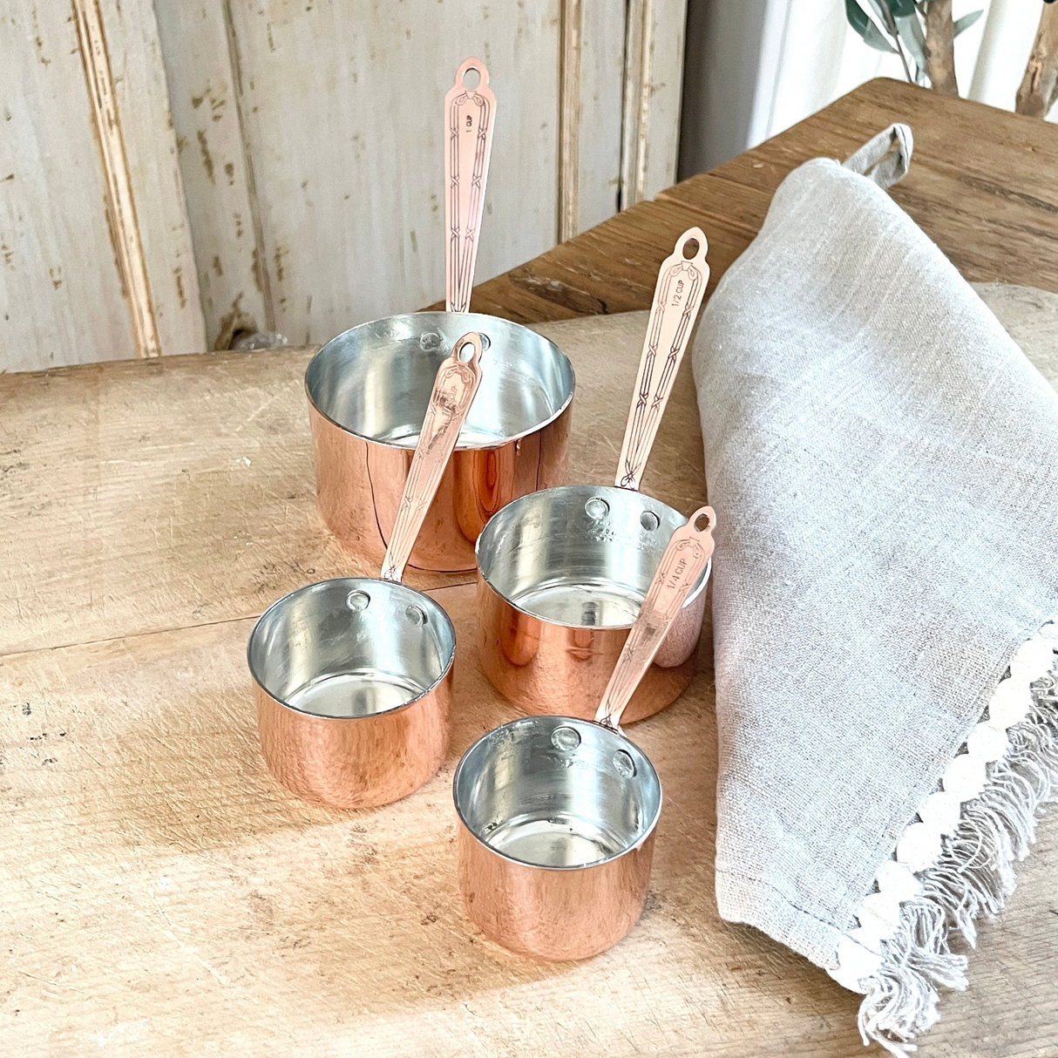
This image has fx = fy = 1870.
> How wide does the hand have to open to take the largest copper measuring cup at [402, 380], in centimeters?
Roughly 8.5 centimeters.
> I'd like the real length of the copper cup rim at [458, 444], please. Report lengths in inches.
I'd guess 3.2 inches.
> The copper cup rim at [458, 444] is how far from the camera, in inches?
22.7 inches from the camera.
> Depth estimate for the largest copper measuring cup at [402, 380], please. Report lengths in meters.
Roughly 0.640 meters from the viewpoint.
